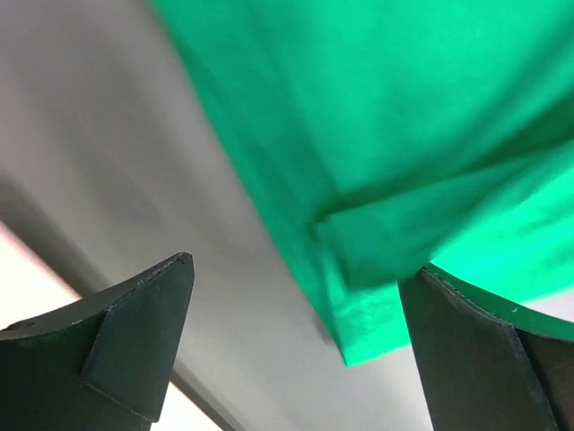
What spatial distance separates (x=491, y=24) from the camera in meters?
0.121

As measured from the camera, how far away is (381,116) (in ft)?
0.443

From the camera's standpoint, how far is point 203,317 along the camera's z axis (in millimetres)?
185

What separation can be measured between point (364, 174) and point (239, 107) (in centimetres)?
5.7

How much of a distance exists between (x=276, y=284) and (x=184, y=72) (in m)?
0.105

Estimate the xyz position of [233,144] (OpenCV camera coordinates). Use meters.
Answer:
(-0.023, -0.028, 0.139)

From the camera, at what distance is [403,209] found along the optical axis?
0.144m

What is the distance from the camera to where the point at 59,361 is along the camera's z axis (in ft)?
0.218

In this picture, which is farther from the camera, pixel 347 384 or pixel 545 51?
pixel 347 384

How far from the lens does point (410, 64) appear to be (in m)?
0.126

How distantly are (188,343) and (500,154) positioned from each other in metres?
0.179

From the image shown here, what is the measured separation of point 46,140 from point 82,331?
0.100m

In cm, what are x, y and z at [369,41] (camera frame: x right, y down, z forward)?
(2.8, -6.1, 12.2)

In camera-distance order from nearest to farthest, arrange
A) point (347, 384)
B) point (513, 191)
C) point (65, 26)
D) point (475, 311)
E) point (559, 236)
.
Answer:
point (475, 311) < point (65, 26) < point (513, 191) < point (559, 236) < point (347, 384)

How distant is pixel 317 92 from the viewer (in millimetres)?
130

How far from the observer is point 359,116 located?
13.5 centimetres

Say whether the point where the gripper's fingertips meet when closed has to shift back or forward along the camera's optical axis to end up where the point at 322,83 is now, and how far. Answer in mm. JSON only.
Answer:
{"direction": "back", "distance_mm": 21}

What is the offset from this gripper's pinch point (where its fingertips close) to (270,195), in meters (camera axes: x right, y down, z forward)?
(-0.010, -0.028, 0.000)

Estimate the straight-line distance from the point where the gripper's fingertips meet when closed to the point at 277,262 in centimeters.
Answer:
2.3

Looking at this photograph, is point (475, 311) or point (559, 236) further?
point (559, 236)

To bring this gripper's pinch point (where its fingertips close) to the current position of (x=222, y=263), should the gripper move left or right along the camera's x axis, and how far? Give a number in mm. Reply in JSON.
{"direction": "left", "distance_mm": 34}

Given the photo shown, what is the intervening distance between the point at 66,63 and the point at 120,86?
0.019 metres

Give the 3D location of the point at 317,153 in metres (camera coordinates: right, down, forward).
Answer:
(0.011, -0.025, 0.141)

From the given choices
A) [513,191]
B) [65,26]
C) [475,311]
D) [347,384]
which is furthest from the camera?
[347,384]

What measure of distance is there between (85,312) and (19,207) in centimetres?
10.0

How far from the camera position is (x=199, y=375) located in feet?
0.680

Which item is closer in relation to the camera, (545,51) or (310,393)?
(545,51)
